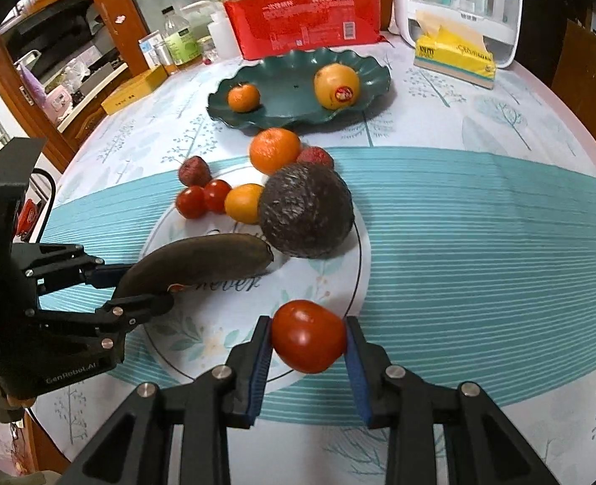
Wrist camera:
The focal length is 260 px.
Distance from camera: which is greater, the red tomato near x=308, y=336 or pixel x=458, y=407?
the red tomato near x=308, y=336
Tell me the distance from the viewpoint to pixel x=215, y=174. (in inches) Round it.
10 in
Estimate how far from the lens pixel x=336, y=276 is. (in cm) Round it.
17 cm
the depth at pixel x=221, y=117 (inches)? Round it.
10 in
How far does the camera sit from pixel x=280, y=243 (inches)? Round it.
6 in
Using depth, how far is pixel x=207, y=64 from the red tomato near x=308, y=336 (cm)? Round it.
64 cm
